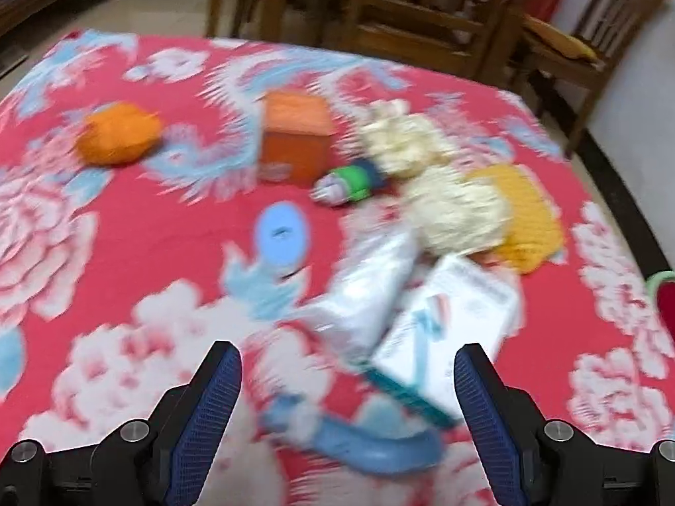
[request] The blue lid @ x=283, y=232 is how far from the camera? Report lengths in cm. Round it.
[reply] Maybe 23 centimeters.
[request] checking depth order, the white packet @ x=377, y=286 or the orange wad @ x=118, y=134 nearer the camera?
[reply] It's the white packet.
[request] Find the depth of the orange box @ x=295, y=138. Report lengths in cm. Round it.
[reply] That's 24 centimeters.
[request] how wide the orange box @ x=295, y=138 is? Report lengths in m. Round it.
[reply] Around 0.04 meters, I'd say.
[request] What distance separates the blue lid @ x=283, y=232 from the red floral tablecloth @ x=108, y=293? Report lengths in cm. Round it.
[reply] Estimated: 10 centimeters.
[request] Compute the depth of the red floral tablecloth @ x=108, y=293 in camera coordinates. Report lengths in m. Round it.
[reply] Depth: 0.18 meters.
